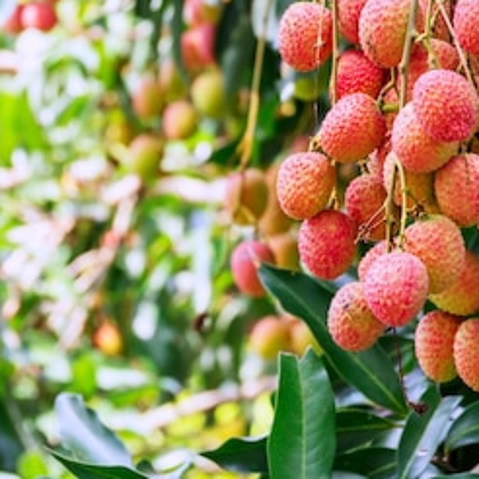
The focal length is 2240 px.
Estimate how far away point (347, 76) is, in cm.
95.8
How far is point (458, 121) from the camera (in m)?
0.88
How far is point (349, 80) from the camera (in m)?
0.96
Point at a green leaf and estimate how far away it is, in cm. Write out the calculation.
Position in the image: (343, 361)
Opposite edges: (267, 265), (405, 411)
Apparent size = √((405 - 267)² + (411 - 265)²) = 201 px
Physical size ≈ 10.9 cm
Distance from the camera = focal length × physical size / apparent size = 2240 × 10.9 / 201 = 121.5 cm
